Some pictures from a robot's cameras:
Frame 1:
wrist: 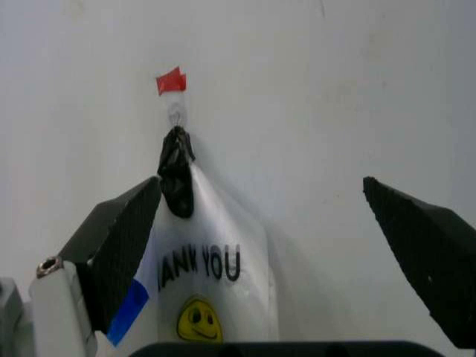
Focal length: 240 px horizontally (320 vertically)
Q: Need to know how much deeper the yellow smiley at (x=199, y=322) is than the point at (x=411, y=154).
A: 9.3 centimetres.
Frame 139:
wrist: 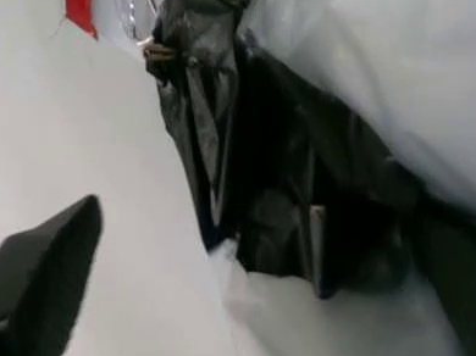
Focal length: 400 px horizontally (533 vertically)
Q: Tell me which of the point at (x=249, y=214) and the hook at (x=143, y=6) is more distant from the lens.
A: The hook at (x=143, y=6).
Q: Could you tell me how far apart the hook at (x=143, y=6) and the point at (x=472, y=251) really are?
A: 14.9 centimetres.
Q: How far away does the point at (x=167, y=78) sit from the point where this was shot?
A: 14.2 centimetres.
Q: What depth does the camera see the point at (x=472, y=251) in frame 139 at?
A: 9.8 centimetres.
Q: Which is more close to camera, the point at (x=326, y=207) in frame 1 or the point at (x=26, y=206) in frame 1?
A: The point at (x=326, y=207) in frame 1.
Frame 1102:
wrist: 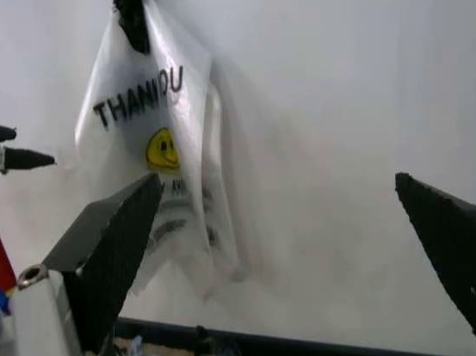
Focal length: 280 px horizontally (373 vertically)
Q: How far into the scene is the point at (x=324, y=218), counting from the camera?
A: 45.6 centimetres.
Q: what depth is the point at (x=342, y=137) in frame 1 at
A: 35.0 centimetres.
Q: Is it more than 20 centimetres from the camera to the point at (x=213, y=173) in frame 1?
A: Yes.
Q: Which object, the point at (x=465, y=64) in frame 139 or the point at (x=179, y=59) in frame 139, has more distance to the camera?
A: The point at (x=179, y=59) in frame 139.
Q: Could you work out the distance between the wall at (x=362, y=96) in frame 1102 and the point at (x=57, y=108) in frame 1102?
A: 66.0 centimetres.
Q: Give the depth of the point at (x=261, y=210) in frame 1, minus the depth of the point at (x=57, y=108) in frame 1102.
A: -26.6 centimetres.
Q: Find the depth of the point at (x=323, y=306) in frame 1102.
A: 49.8 centimetres.
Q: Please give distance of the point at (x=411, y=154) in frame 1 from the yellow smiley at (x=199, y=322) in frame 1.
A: 37.9 centimetres.
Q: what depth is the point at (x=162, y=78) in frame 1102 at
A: 43.4 centimetres.
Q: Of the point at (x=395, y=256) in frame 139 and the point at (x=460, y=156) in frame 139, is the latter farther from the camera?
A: No.
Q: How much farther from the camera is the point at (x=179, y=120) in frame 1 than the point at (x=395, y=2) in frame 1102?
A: 9.3 centimetres.
